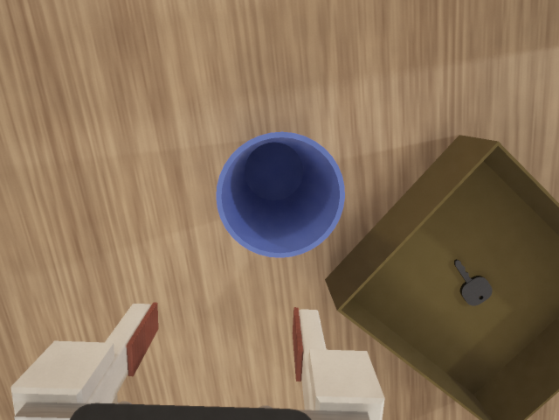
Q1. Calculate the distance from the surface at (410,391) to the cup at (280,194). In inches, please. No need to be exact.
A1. approx. 9 in

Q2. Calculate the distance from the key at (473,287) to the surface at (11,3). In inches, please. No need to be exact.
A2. approx. 16 in

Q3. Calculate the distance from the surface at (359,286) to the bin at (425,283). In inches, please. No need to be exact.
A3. approx. 4 in

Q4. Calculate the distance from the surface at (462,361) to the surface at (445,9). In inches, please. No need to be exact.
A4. approx. 12 in

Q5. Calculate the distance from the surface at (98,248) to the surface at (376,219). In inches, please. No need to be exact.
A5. approx. 9 in

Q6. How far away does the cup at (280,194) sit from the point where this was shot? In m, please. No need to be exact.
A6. approx. 0.31 m

